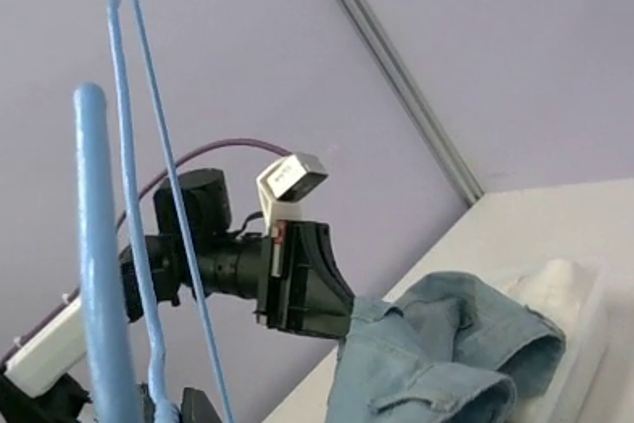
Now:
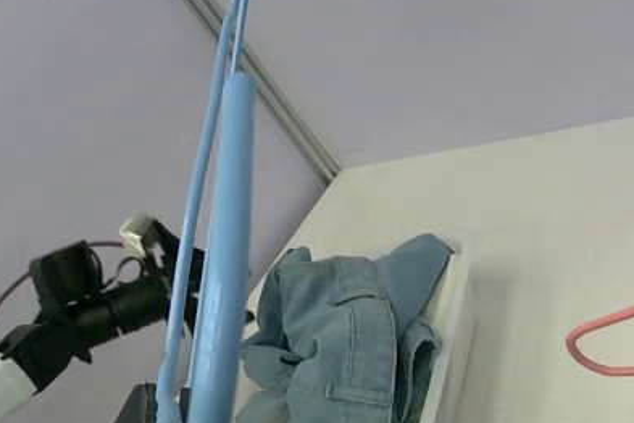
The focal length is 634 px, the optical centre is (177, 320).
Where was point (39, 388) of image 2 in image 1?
moved
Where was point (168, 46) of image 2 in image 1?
[326, 58]
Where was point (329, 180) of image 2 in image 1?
[471, 203]
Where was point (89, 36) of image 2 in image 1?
[253, 43]
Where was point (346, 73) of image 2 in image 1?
[501, 97]
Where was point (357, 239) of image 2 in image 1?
[490, 262]
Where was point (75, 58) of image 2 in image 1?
[237, 63]
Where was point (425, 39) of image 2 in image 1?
[590, 67]
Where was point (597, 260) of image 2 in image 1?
out of view
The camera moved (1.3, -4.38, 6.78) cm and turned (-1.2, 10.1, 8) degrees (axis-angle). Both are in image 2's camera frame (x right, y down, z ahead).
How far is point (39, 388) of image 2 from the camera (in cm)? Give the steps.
In image 1: it moved, so can't triangulate
Depth by eye ≈ 67.0 cm
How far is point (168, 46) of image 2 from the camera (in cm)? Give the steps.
In image 1: (326, 58)
Lens distortion: small
Corrected for the turn = (326, 58) rotated by (1.2, -10.1, -8) degrees = (175, 38)
Parallax in y = 38 − 46 = -8 px, too small to triangulate
Depth by eye ≈ 107.7 cm
